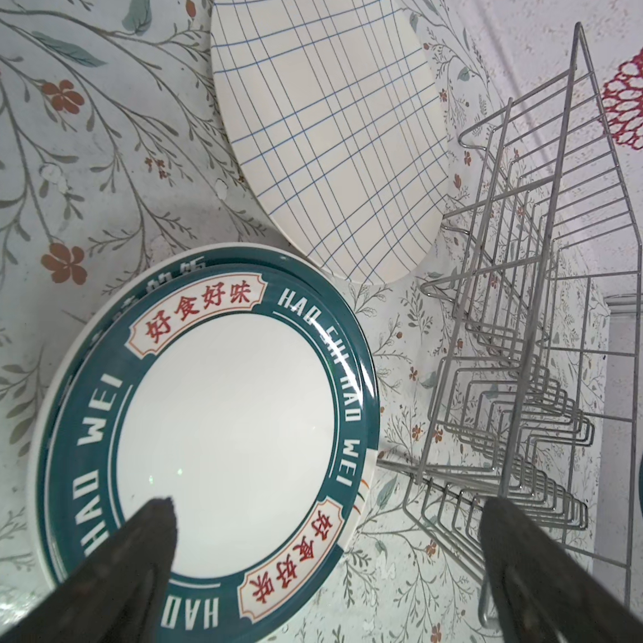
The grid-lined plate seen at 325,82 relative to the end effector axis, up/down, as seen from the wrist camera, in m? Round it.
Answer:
Up: 0.10 m.
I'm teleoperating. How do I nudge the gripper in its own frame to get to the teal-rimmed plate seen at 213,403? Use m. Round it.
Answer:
Left: 0.06 m / down: 0.05 m / forward: 0.10 m.
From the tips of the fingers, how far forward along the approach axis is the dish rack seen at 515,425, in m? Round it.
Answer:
Roughly 0.10 m.
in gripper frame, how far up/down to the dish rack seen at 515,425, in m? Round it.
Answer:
Down: 0.07 m.
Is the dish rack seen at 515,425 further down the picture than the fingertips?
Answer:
No.
